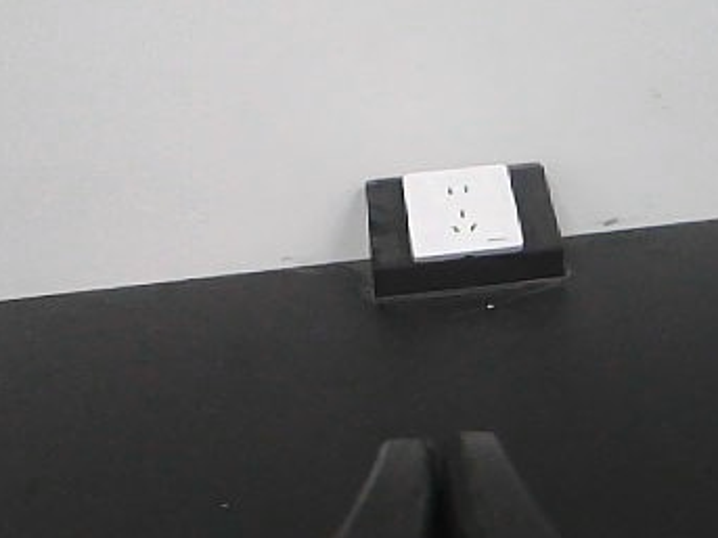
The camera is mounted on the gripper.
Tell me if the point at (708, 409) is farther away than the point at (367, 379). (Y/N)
N

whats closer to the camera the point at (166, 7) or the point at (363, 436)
The point at (363, 436) is nearer.

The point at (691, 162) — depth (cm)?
About 82.8 cm from the camera.

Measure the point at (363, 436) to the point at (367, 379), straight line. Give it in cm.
Looks like 6.8 cm.

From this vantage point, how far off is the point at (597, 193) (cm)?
The point at (597, 193) sits about 83.8 cm away.

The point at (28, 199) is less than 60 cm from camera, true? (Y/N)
N

